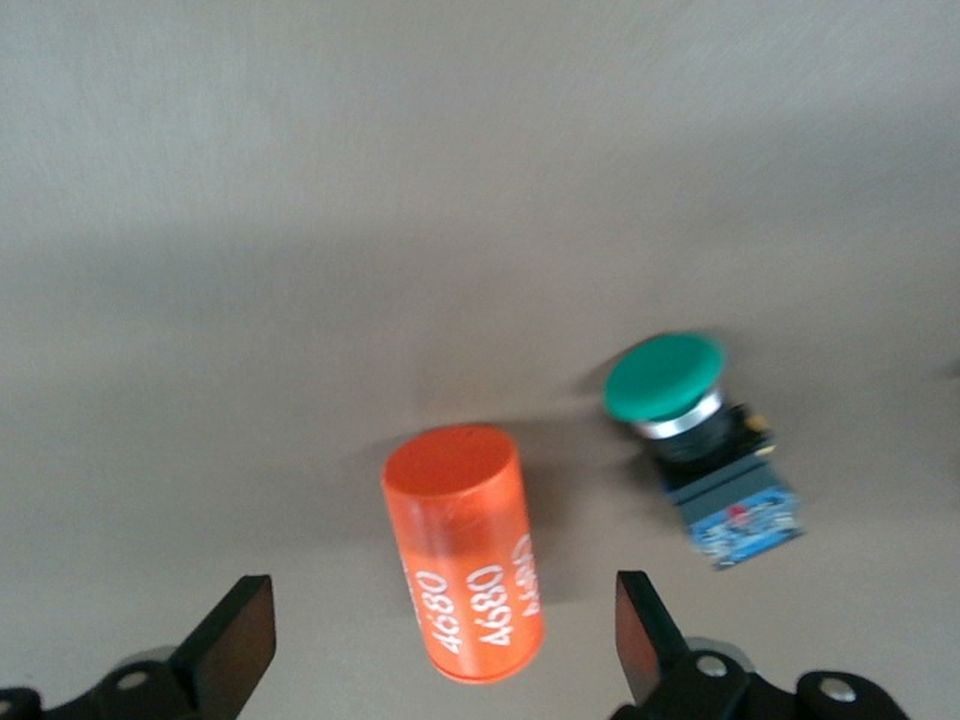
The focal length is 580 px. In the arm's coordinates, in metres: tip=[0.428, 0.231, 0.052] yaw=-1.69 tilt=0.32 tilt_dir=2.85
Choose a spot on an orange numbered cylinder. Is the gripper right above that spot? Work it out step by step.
Orange numbered cylinder: at (462, 552)
Spot straight below the gripper: (455, 535)
Error right in the picture ≈ 0.002 m
Error up in the picture ≈ -0.006 m
Picture right, in the arm's axes = (cos(yaw), sin(yaw)) = (cos(-1.69), sin(-1.69)) = (-0.119, -0.993)
Picture up, in the arm's axes = (-sin(yaw), cos(yaw)) = (0.993, -0.119)
Move = error right × picture right + error up × picture up = 0.002 × (-0.119, -0.993) + (-0.006) × (0.993, -0.119) = (-0.006, -0.001) m
New position = tip + move = (0.428, 0.231) + (-0.006, -0.001) = (0.422, 0.230) m
Distance to move = √((-0.006)² + (-0.001)²) = 0.006 m
Lined up (within 0.02 m)? 0.006 < 0.02, so yes
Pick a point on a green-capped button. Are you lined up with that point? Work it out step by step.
Green-capped button: at (693, 435)
Spot straight below the gripper: (455, 535)
Error right in the picture ≈ 0.074 m
Error up in the picture ≈ 0.029 m
Picture right, in the arm's axes = (cos(yaw), sin(yaw)) = (cos(-1.69), sin(-1.69)) = (-0.119, -0.993)
Picture up, in the arm's axes = (-sin(yaw), cos(yaw)) = (0.993, -0.119)
Move = error right × picture right + error up × picture up = 0.074 × (-0.119, -0.993) + 0.029 × (0.993, -0.119) = (0.020, -0.077) m
New position = tip + move = (0.428, 0.231) + (0.020, -0.077) = (0.448, 0.154) m
Distance to move = √(0.020² + (-0.077)²) = 0.080 m
Lined up (within 0.02 m)? 0.080 ≥ 0.02, so no
